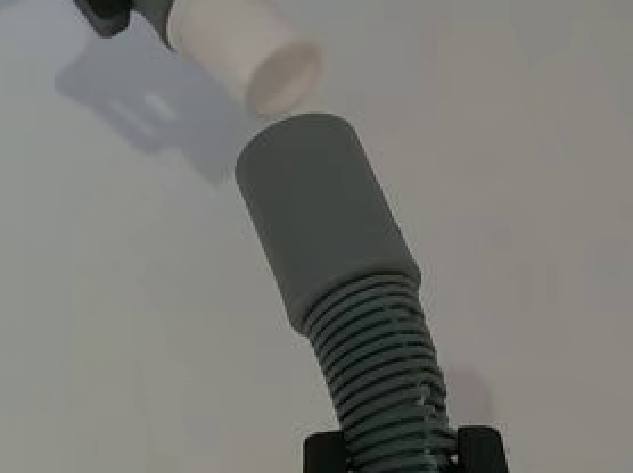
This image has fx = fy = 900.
Looking through the camera, the sleeve @ (247, 39) is about 19.4 cm away.
The distance between the lens and the surface at (588, 180) is 37.3 cm.
The camera sees the surface at (19, 467) at a depth of 29.3 cm.
distance from the surface at (126, 39) to the surface at (481, 417) is roughly 22.6 cm
The surface at (481, 417) lies at roughly 30.8 cm from the camera.
Looking at the surface at (449, 319) and the surface at (126, 39), the one further back is the surface at (126, 39).
The sleeve @ (247, 39) lies at a distance from the surface at (449, 319) of about 16.7 cm.
From the viewpoint of this photo, the surface at (267, 76) is 19.6 cm away.
